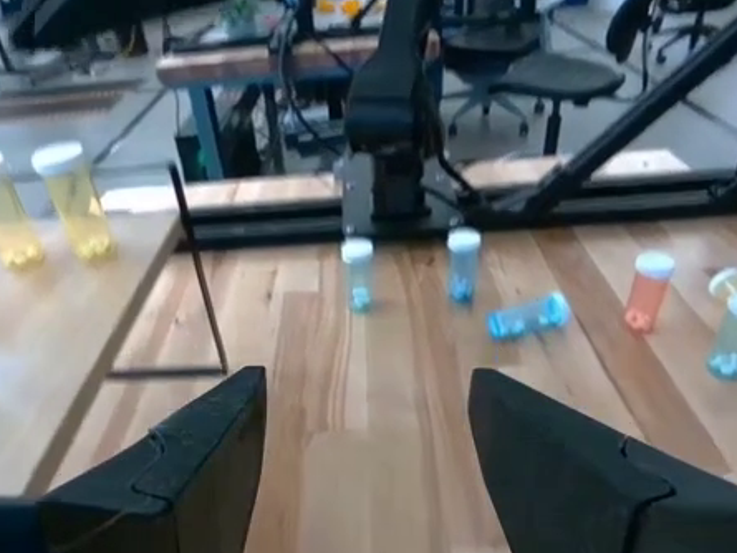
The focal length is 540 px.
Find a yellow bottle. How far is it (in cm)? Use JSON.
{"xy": [58, 163], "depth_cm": 27.7}
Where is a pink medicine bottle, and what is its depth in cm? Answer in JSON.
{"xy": [655, 265], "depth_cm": 39.2}
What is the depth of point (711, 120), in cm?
266.8
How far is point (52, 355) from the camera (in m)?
0.240
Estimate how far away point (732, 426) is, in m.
0.345
